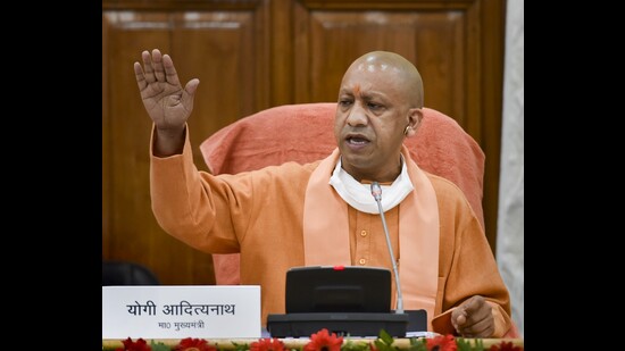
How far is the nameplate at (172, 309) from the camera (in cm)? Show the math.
Edge pixels: (102, 312), (261, 312)
Actual span across the view ≈ 29.2 cm
Apparent span = 261 - 102 = 159 px
Focal length ≈ 3670 px
Depth = focal length * actual span / apparent span = 3670 * 29.2 / 159 = 674.0 cm
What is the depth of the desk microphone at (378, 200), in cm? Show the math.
Edge pixels: (374, 182), (401, 313)
Actual span across the view ≈ 25.6 cm
Apparent span = sqrt((401 - 374)^2 + (313 - 182)^2) = 134 px
Depth = focal length * actual span / apparent span = 3670 * 25.6 / 134 = 701.1 cm
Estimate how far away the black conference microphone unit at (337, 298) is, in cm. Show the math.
Edge pixels: (266, 318), (408, 317)
Actual span across the view ≈ 26.1 cm
Apparent span = sqrt((408 - 266)^2 + (318 - 317)^2) = 142 px
Depth = focal length * actual span / apparent span = 3670 * 26.1 / 142 = 674.6 cm
